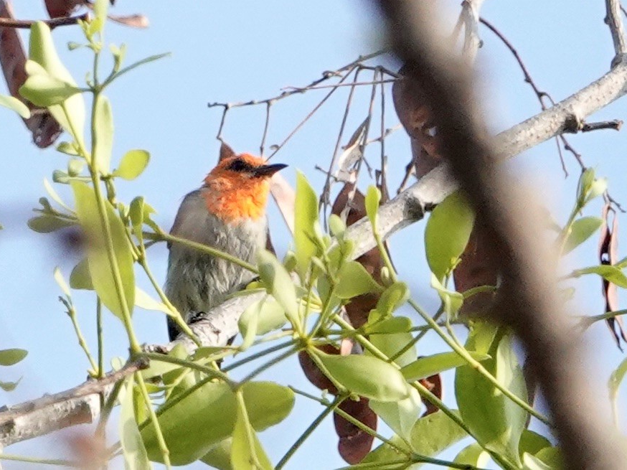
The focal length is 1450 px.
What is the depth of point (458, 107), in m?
0.421
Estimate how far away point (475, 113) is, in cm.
42.3
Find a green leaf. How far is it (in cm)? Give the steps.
Pixel: (215, 418)
Opposite edges: (145, 444), (290, 390)
Size in the image = √((290 - 145)² + (444 - 390)²) = 155 px
Physical size ≈ 6.0 cm
Distance from the camera = focal length × physical size / size in the image = 1450 × 6.0 / 155 = 56.1 cm
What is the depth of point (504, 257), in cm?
42.5
